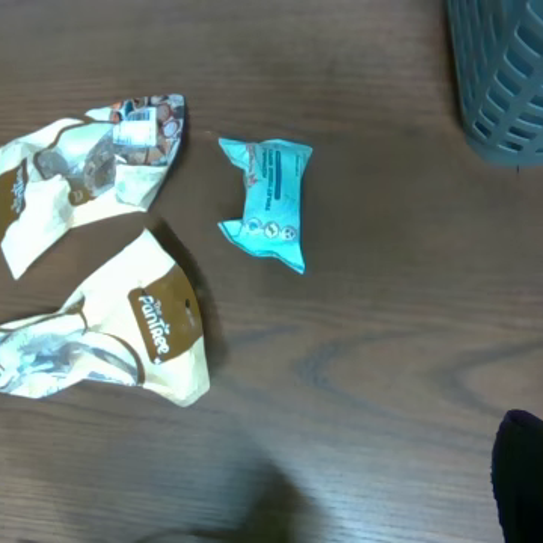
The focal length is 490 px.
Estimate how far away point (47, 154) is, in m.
0.489
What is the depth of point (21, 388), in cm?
43.2
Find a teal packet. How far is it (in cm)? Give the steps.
Location: (266, 233)
Edge pixels: (258, 257), (265, 141)
Size in pixels = sqrt((265 - 258)^2 + (257 - 141)^2) = 116 px
Actual size: about 10.5 cm
Distance from the camera = focal length * actual size / size in pixels = 490 * 10.5 / 116 = 44.4 cm
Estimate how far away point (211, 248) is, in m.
0.456
